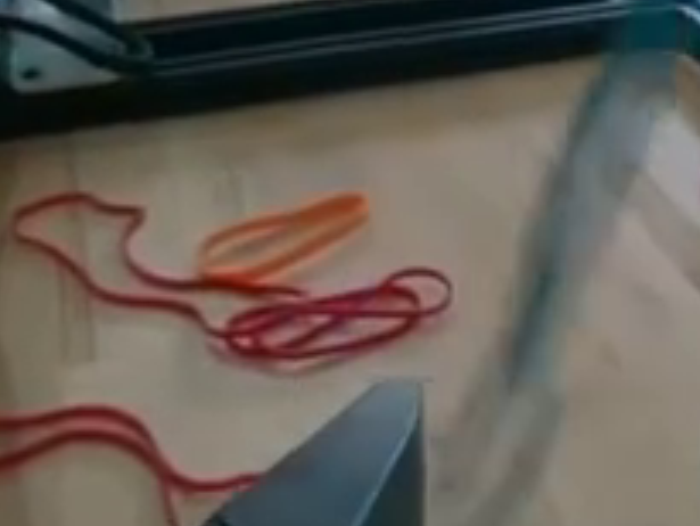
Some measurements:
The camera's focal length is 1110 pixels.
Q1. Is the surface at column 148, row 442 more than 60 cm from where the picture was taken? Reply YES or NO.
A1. NO

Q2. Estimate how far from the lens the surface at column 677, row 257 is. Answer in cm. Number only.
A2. 41.0

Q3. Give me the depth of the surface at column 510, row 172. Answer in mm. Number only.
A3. 468

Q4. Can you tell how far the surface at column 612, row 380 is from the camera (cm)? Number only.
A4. 35.6

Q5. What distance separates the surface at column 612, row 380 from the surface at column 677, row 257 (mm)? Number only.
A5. 77

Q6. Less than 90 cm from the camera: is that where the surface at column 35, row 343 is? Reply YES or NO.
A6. YES

